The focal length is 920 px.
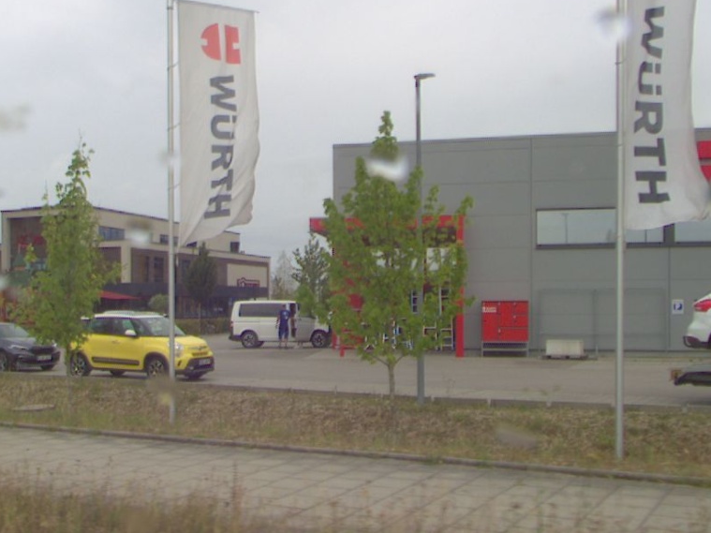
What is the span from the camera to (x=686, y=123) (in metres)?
12.5

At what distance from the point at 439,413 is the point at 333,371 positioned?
343 inches

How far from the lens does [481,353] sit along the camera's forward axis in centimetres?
2997

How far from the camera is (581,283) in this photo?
29.6 meters

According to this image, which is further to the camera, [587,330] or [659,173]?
[587,330]

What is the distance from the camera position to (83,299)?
1676cm

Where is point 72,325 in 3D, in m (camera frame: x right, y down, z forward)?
(-5.23, 1.05, 16.45)

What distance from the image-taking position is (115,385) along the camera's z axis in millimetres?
21942

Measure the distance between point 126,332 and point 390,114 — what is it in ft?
35.7

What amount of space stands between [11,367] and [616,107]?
745 inches

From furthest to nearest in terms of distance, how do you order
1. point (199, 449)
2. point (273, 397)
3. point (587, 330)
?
point (587, 330)
point (273, 397)
point (199, 449)

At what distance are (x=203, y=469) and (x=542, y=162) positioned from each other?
2342 centimetres

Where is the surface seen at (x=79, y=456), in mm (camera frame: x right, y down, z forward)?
(-2707, 1790, 8685)

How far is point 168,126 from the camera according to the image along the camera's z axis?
1480 cm

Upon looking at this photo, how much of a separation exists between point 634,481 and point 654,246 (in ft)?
76.3

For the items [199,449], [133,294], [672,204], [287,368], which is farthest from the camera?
[133,294]

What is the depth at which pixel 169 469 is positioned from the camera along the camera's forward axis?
802 centimetres

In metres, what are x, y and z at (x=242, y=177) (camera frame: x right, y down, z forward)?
(-1.89, -1.41, 15.13)

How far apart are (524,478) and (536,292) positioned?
22542 mm

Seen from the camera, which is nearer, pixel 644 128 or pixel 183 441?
pixel 183 441

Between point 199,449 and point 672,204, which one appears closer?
point 199,449

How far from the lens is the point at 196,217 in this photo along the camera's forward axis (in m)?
15.0

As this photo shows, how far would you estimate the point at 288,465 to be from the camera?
26.9 feet
